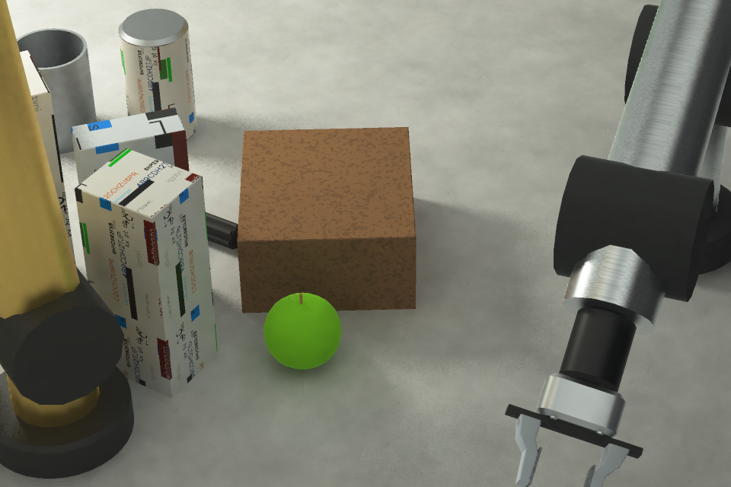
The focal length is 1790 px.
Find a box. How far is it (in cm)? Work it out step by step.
Position in the image: (327, 218)
Opposite edges: (238, 222), (414, 217)
Size in pixels = sqrt((414 - 238)^2 + (222 - 217)^2) = 176 px
Actual size ≈ 14.9 cm
Distance = focal length * actual size / size in pixels = 1790 * 14.9 / 176 = 151.5 cm
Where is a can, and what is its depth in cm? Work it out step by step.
Position in the image: (158, 65)
Opposite edges: (123, 78), (192, 72)
Size in pixels = sqrt((192 - 123)^2 + (78 - 72)^2) = 69 px
Actual size ≈ 6.5 cm
Distance = focal length * actual size / size in pixels = 1790 * 6.5 / 69 = 168.6 cm
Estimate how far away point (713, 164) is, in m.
1.53
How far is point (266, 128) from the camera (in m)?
1.77
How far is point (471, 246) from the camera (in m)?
1.61
